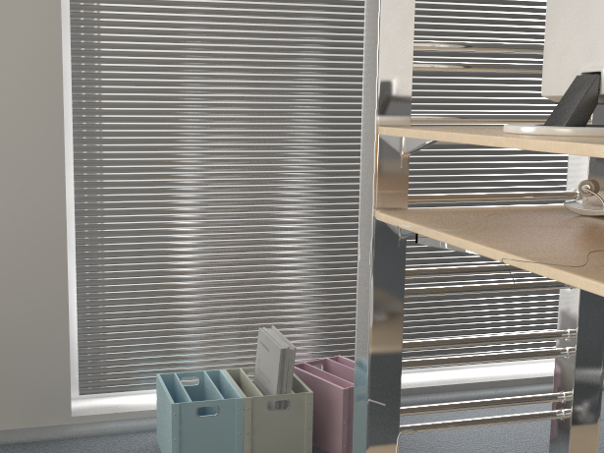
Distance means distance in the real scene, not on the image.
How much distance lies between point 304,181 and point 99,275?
0.66 metres

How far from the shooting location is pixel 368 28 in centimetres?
167

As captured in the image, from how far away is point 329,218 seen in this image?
8.67 ft

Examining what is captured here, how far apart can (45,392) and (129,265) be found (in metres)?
0.42

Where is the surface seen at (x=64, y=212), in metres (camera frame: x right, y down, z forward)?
(-0.64, -0.04, 2.32)

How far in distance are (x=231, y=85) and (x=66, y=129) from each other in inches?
19.0

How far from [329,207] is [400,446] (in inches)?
28.5

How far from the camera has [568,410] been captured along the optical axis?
189 cm

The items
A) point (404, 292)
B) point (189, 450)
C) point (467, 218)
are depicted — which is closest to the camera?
point (467, 218)

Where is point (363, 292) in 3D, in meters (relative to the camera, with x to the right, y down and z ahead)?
(0.12, 0.13, 1.73)

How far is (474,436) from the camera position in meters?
2.49

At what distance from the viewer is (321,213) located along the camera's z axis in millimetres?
2630

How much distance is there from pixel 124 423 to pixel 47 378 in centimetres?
25

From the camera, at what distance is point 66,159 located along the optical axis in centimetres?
244

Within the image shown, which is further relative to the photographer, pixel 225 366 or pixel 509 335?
pixel 225 366

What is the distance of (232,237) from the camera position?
8.37 ft

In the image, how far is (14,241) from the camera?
229 cm

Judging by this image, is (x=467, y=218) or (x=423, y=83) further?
(x=423, y=83)

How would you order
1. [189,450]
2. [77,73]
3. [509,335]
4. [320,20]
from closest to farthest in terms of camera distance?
[509,335], [189,450], [77,73], [320,20]

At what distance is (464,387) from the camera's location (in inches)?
110

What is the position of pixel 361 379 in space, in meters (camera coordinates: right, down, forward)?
(0.12, 0.31, 1.75)

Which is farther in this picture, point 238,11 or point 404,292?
point 238,11

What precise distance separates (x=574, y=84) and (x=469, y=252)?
11.9 inches
